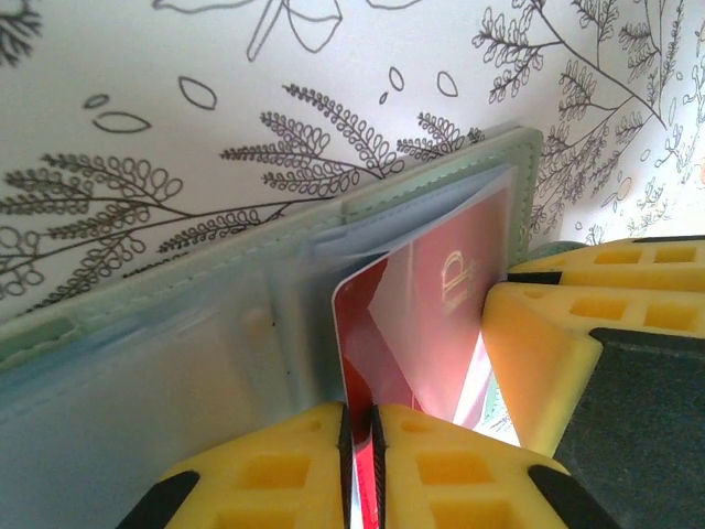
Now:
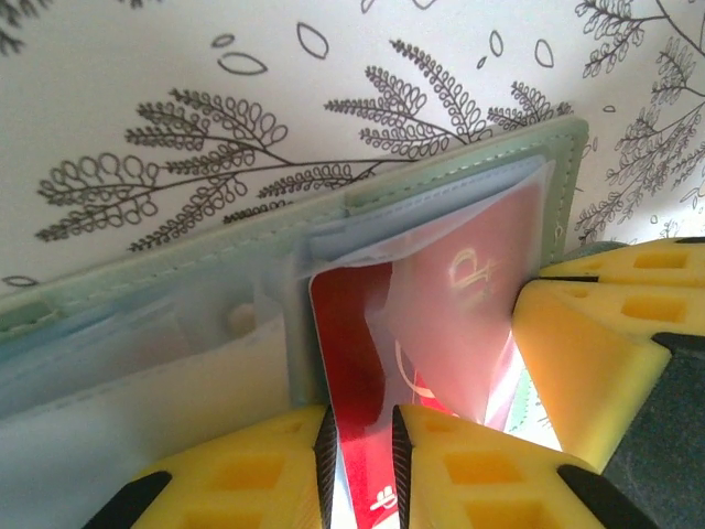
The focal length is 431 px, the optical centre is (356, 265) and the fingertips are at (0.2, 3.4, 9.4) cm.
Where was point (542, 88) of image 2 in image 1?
[450, 117]
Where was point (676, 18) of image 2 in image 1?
[572, 42]
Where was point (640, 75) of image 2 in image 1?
[545, 96]
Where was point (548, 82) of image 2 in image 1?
[454, 110]
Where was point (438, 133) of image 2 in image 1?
[347, 169]
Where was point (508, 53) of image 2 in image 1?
[410, 87]
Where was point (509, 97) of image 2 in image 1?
[417, 128]
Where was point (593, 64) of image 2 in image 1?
[497, 90]
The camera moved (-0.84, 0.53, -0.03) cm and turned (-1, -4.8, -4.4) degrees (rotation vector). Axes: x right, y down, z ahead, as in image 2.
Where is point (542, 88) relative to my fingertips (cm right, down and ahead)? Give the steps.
Match in image 1: (450, 117)
Lens distortion: small
With the camera's turn undone = (450, 117) rotated by (1, 4.8, 4.4) degrees = (501, 114)
Shift in x = 501 - 542 = -41 px
Pixels from centre = 501 - 356 = 145 px
Depth = (focal length * move right - pixels from centre * move ahead) / shift = (431 * (-0.84) - 145 * (-0.03)) / (-41) = (-362.04 - (-4.35)) / (-41) = -357.69 / (-41) = 8.7 cm
Right of the camera = (x - centre x) * depth / focal length = (542 - 356) * 8.7 / 431 = 3.8 cm
Down from the camera = (y - centre y) * depth / focal length = (88 - 265) * 8.7 / 431 = -3.6 cm
From the fingertips = (right, down, depth) - fingertips = (3.8, -3.6, 8.7) - (0.2, 3.4, 9.4) = (3.6, -7.0, -0.7) cm
Between the fingers? no
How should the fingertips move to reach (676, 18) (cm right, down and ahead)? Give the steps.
Match in image 1: (572, 42)
Lens distortion: small
With the camera's turn undone = (572, 42) rotated by (1, 4.8, 4.4) degrees = (640, 41)
Shift in x = 640 - 676 = -36 px
Pixels from centre = 640 - 356 = 284 px
Depth = (focal length * move right - pixels from centre * move ahead) / shift = (431 * (-0.84) - 284 * (-0.03)) / (-36) = (-362.04 - (-8.52)) / (-36) = -353.52 / (-36) = 9.8 cm
Right of the camera = (x - centre x) * depth / focal length = (676 - 356) * 9.8 / 431 = 7.3 cm
Down from the camera = (y - centre y) * depth / focal length = (18 - 265) * 9.8 / 431 = -5.6 cm
From the fingertips = (right, down, depth) - fingertips = (7.3, -5.6, 9.8) - (0.2, 3.4, 9.4) = (7.1, -9.0, 0.4) cm
Between the fingers? no
